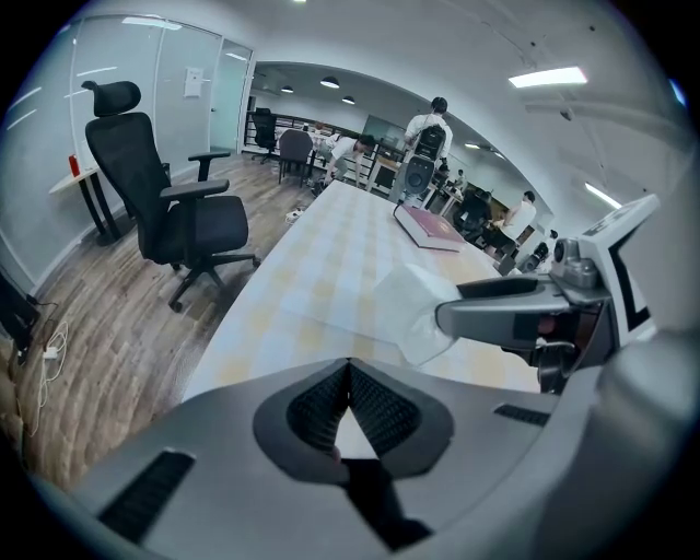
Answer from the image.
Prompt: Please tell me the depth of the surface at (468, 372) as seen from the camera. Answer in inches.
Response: 9.1 inches

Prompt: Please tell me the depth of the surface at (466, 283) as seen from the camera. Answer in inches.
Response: 6.5 inches

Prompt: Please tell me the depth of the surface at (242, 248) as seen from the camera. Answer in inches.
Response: 46.8 inches

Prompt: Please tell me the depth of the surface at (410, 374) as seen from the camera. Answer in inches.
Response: 3.1 inches

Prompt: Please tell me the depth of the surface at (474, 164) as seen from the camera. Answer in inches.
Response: 130.9 inches

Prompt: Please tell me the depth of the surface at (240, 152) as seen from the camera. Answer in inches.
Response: 108.8 inches

